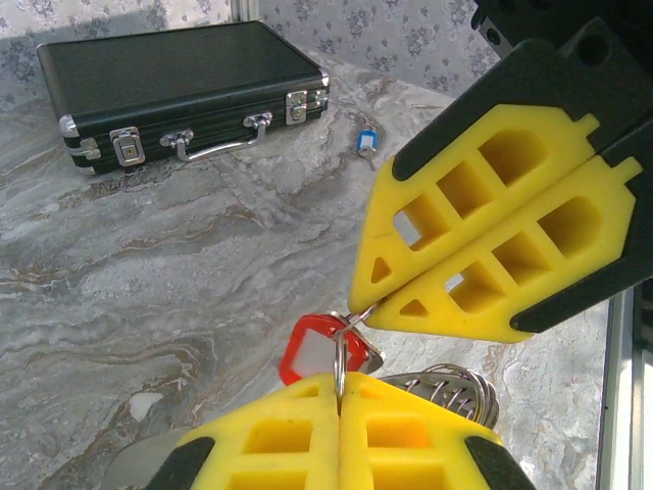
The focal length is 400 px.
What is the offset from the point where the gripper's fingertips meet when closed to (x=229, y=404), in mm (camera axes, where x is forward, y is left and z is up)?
(186, 73, -76)

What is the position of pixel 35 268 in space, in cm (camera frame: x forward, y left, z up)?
(33.9, 25.4, -2.0)

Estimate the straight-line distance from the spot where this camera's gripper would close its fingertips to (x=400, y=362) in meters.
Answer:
0.232

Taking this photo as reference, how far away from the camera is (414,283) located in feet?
0.312

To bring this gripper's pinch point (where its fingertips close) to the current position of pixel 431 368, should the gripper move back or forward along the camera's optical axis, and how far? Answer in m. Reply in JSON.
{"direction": "forward", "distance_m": 0.211}

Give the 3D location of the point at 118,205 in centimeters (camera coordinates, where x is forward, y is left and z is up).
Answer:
(39.8, 21.3, 4.0)

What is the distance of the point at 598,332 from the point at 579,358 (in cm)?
3.9

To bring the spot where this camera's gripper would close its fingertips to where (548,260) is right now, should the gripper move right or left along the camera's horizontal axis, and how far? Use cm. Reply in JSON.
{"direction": "right", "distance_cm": 4.5}

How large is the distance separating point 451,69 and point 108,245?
1.925 ft

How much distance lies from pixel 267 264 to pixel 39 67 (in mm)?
446

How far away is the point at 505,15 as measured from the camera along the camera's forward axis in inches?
4.04

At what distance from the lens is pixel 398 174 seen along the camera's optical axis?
8.9 cm

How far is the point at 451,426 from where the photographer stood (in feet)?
0.218

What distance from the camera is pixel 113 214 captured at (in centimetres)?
38.9

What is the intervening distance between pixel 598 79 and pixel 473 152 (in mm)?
26

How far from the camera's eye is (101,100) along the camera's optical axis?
15.68 inches

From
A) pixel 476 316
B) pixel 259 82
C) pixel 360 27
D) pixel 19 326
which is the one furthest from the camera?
pixel 360 27

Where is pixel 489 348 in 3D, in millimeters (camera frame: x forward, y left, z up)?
(328, -130, -85)

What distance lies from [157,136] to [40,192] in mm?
129

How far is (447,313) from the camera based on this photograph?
95 millimetres

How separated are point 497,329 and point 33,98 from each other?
2.133 feet

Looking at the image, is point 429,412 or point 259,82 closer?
point 429,412

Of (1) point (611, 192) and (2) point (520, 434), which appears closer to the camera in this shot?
(1) point (611, 192)

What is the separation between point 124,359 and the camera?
0.962ft

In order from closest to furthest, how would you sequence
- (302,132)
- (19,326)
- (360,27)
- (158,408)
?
1. (158,408)
2. (19,326)
3. (302,132)
4. (360,27)

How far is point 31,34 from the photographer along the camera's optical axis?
19.88 inches
